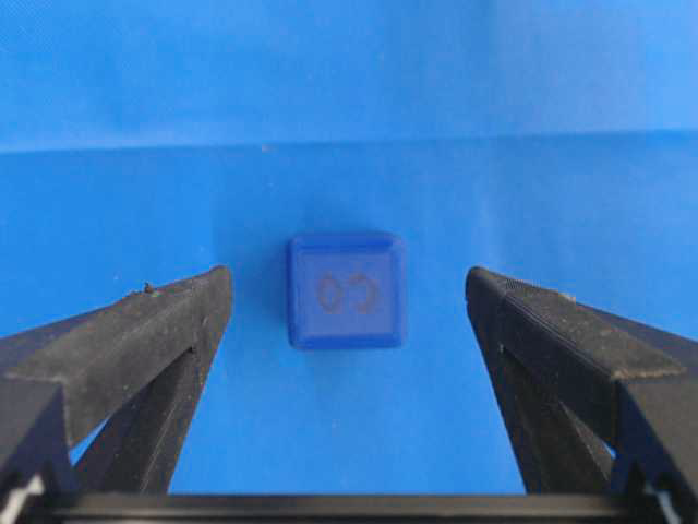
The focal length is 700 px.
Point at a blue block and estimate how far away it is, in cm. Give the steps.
Position in the image: (347, 297)
Endpoints: (288, 290), (405, 290)
Span in pixels = 405 - 288 = 117 px
Actual span: about 4.0 cm
Depth = focal length * actual span / span in pixels = 700 * 4.0 / 117 = 23.9 cm
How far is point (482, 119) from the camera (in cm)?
28.1
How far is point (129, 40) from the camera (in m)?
0.273
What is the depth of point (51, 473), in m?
0.089
